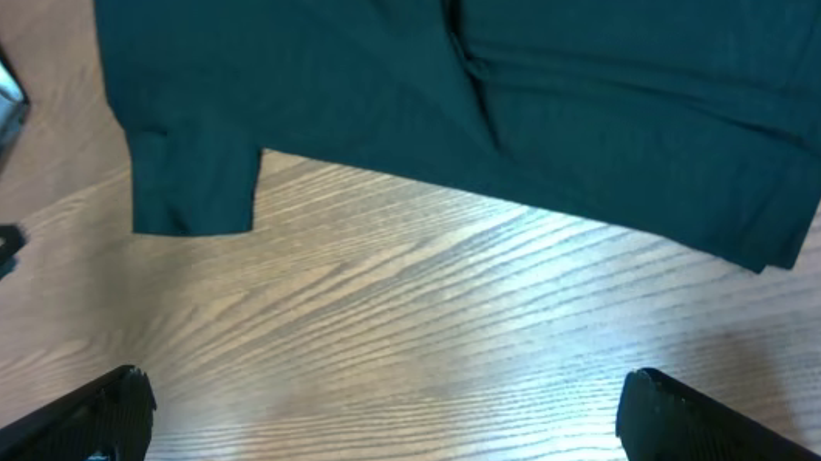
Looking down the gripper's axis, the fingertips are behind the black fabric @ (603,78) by 25 centimeters.
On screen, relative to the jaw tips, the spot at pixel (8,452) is lower.
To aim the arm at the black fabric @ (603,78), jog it 14 centimeters to the right and 2 centimeters up.
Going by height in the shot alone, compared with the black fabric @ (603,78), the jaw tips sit lower.
